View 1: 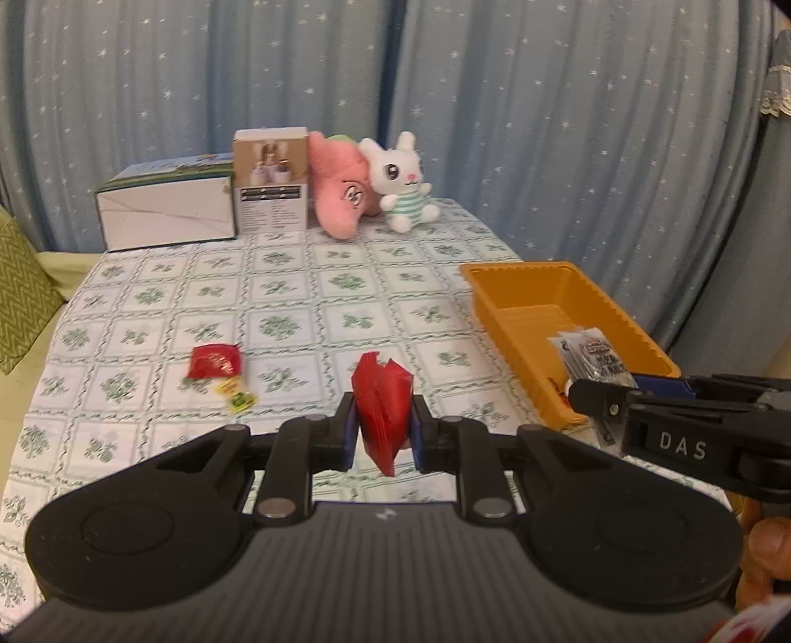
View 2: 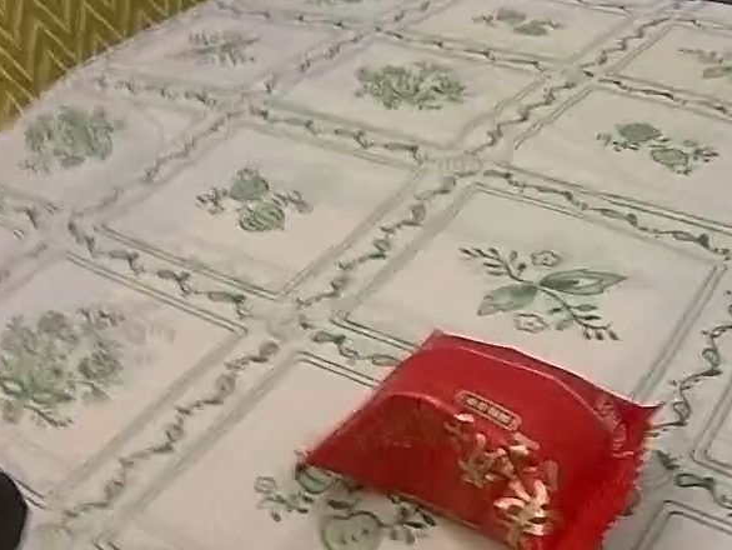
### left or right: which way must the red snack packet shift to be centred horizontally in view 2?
left

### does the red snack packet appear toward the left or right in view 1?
left

